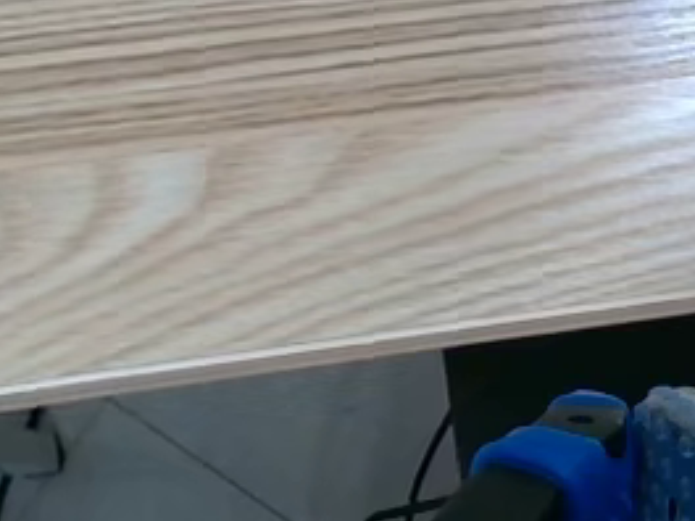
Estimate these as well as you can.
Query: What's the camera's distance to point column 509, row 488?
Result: About 98 mm from the camera.
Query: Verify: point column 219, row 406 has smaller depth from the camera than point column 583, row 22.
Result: no
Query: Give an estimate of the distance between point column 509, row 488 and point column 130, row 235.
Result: roughly 91 mm
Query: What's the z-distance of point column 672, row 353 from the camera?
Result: It's 382 mm away.
